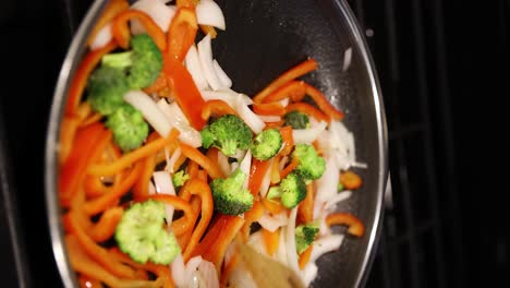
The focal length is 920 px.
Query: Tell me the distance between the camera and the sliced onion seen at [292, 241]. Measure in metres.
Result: 0.742 metres
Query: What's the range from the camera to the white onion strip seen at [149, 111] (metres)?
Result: 0.631 metres
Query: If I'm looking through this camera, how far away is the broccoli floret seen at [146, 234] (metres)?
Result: 0.617 metres
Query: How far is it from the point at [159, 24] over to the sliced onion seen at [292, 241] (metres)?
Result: 0.212 metres
